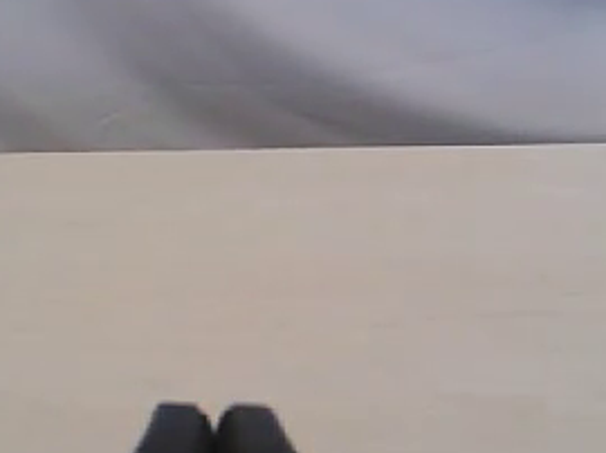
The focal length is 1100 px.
**Question:** How far does the spot at x=212, y=189 lie from the point of view of this shot?
A. 13 inches B. 25 inches C. 48 inches D. 93 inches
**Answer:** B. 25 inches

**Question:** Could you estimate how far the spot at x=7, y=337 is from the camera?
A. 10 inches B. 20 inches C. 5 inches
**Answer:** B. 20 inches

**Question:** How far into the scene is the spot at x=474, y=252, counting from the camera?
A. 22 inches B. 68 inches C. 32 inches D. 47 inches
**Answer:** A. 22 inches

**Question:** closest to cam between the spot at x=248, y=353 and the spot at x=88, y=207?
A. the spot at x=88, y=207 B. the spot at x=248, y=353
**Answer:** B. the spot at x=248, y=353

**Question:** Estimate how far from the lens the spot at x=54, y=312 is.
A. 20 inches B. 40 inches C. 78 inches
**Answer:** A. 20 inches

**Question:** What's the range from the camera to the spot at x=582, y=193?
A. 24 inches B. 46 inches
**Answer:** A. 24 inches

**Question:** How far would I have to move to get from the spot at x=7, y=337 to the spot at x=582, y=193 in a straight line?
A. 7 inches B. 4 inches C. 22 inches D. 13 inches
**Answer:** D. 13 inches

